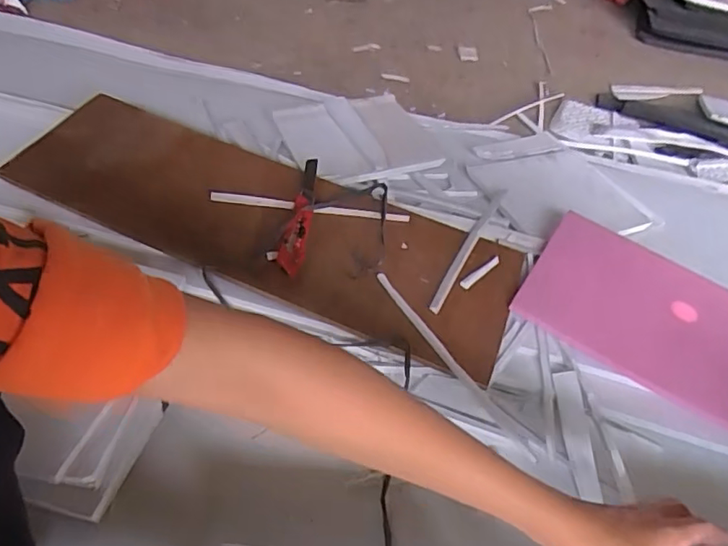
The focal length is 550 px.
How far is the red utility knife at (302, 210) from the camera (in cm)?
74.8
